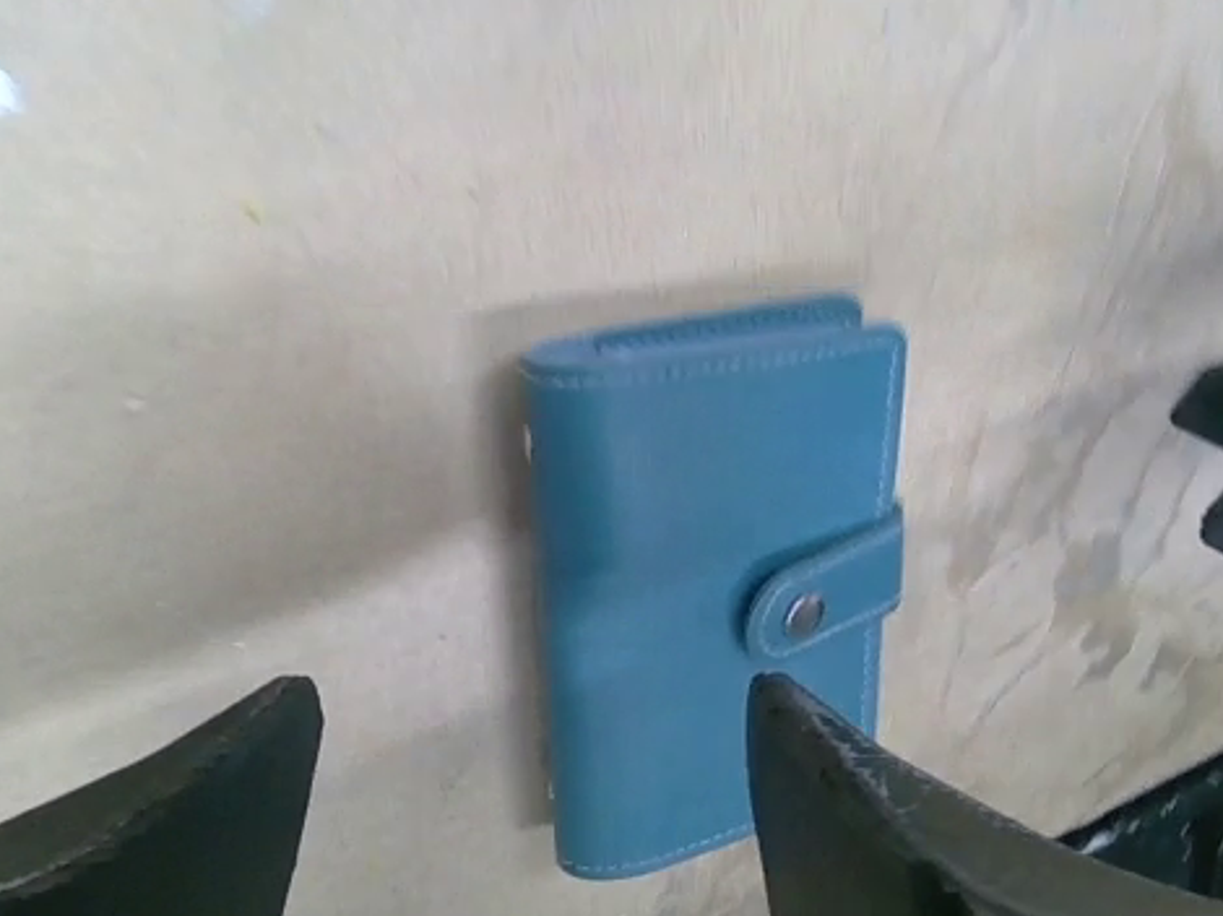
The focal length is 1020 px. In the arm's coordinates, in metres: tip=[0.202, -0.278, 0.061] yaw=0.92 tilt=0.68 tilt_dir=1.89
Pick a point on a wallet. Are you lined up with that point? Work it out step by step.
Wallet: pixel (714, 451)
Going straight down, the gripper lands at: (437, 598)
Gap right in the picture: about 0.045 m
Gap up in the picture: about 0.028 m
Picture right, in the arm's axes = (cos(yaw), sin(yaw)) = (cos(0.92), sin(0.92)) = (0.606, 0.796)
Picture up, in the arm's axes = (-sin(yaw), cos(yaw)) = (-0.796, 0.606)
Move = gap right * picture right + gap up * picture up = 0.045 * (0.606, 0.796) + 0.028 * (-0.796, 0.606) = (0.005, 0.053) m
Goal = tip + move = (0.202, -0.278) + (0.005, 0.053) = (0.207, -0.225) m
Length of the move = sqrt(0.005^2 + 0.053^2) = 0.053 m
Lined up (within 0.02 m)? 0.053 >= 0.02, so no
